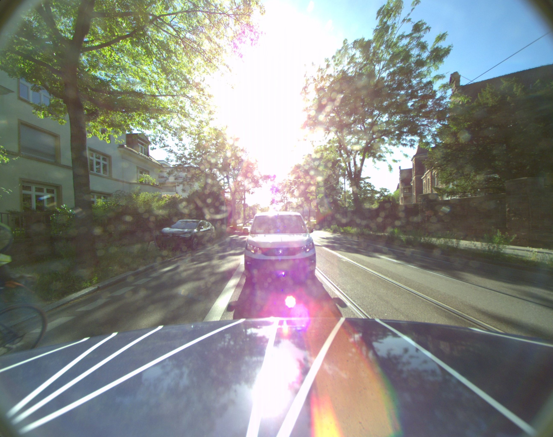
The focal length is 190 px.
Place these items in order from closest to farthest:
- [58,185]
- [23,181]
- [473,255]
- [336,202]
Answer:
[473,255], [23,181], [58,185], [336,202]

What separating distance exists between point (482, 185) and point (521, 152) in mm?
5059

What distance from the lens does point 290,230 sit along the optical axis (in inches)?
261

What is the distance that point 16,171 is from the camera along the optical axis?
33.7 feet

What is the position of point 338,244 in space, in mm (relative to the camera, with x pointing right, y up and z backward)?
(3759, -1486, -12034)

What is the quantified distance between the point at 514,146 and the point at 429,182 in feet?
131

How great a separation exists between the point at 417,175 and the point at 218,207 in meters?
56.0

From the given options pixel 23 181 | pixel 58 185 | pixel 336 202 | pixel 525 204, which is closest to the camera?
pixel 525 204

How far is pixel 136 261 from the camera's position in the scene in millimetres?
6925

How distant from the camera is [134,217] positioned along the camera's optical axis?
1202 centimetres

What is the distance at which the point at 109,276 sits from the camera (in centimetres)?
533

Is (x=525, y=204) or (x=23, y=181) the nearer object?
(x=525, y=204)

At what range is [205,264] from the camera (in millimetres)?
7591

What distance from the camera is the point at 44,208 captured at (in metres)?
11.5

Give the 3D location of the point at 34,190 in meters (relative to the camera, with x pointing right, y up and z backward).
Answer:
(-14.01, 1.76, -11.18)

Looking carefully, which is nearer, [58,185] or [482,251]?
[482,251]

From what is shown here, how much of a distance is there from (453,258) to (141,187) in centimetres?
2352

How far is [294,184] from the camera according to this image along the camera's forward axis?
4802 centimetres

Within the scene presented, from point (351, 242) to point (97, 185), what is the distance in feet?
64.0

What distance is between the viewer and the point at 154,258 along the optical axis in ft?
25.0

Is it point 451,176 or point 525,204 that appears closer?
point 525,204

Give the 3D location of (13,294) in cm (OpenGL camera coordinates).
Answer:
(-291, -82, -214)

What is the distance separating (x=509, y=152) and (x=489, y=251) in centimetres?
922
